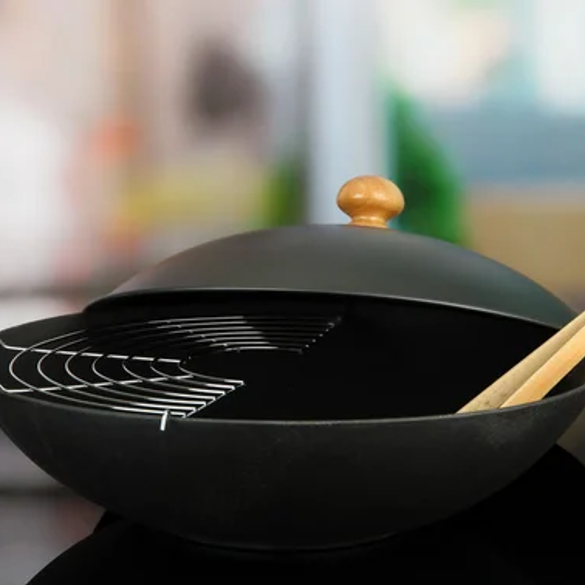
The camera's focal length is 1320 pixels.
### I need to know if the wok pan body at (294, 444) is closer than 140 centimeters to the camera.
Yep

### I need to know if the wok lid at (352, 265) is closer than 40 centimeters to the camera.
Nope

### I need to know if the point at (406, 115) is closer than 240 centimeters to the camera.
Yep

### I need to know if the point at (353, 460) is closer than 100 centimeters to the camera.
Yep

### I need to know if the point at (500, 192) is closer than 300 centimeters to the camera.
Yep

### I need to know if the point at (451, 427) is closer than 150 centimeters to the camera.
Yep

